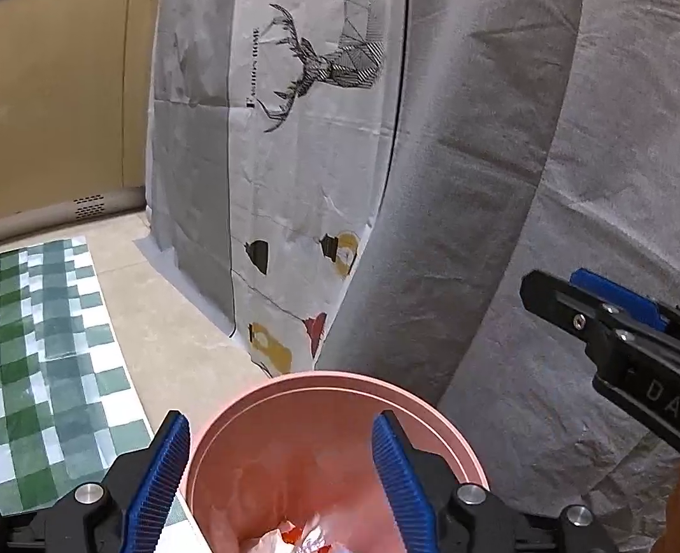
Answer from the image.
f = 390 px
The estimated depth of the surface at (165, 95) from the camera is 79.9 cm.
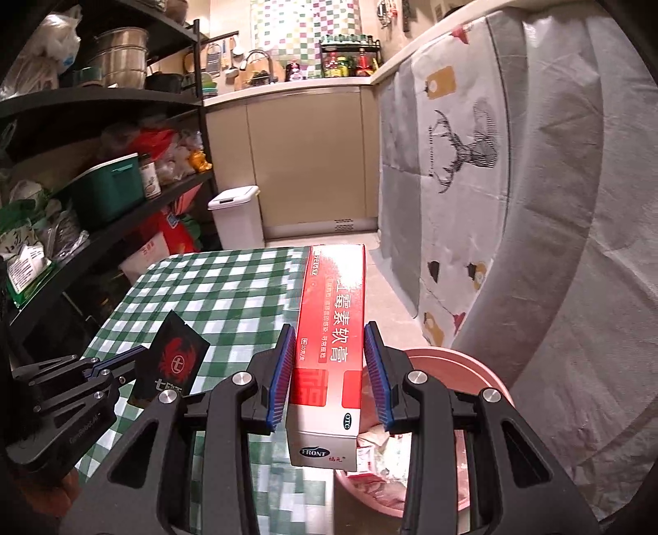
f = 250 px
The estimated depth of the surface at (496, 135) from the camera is 28.6 cm.
